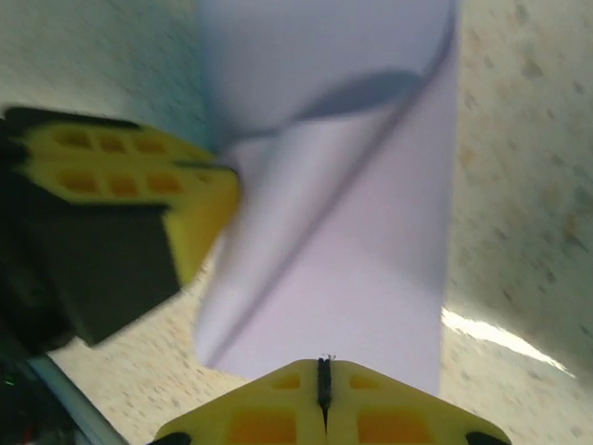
Estimate depth: the surface at [367, 242]. (in centimetres) -> 12.7
Tell me how far into the scene the surface at [280, 400] sits, measured from the camera. (in centimetres) -> 7.4
Tell me how far into the scene the surface at [175, 257] sits, measured from the camera. (in centimetres) -> 13.5
How far away does the surface at [423, 228] sit from the point where this was shot, in centimetres? -> 11.3
